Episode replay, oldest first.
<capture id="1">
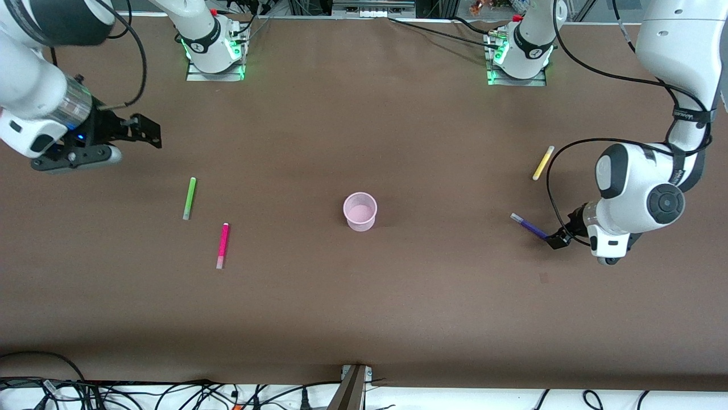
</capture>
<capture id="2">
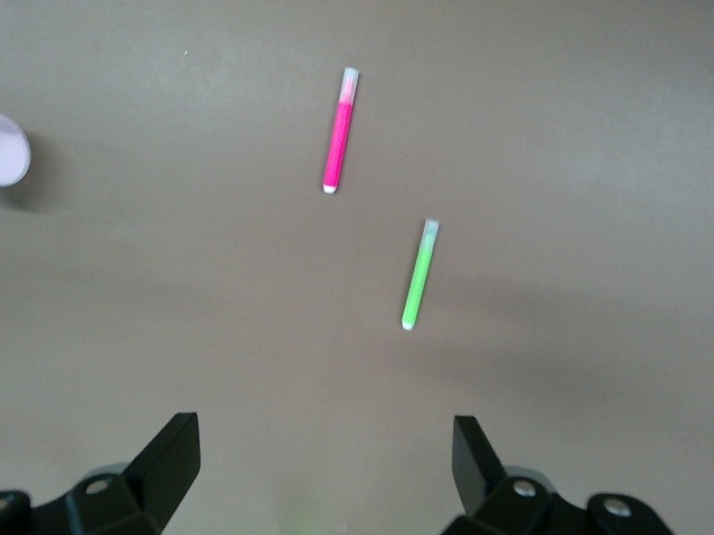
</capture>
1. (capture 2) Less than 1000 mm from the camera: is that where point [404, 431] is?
yes
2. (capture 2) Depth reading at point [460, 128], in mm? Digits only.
475
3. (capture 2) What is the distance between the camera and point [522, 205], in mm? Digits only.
491
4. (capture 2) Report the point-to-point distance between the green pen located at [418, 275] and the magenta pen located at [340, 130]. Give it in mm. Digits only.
186
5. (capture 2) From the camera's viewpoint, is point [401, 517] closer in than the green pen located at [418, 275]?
no
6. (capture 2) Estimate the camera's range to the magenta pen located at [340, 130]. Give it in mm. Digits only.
476
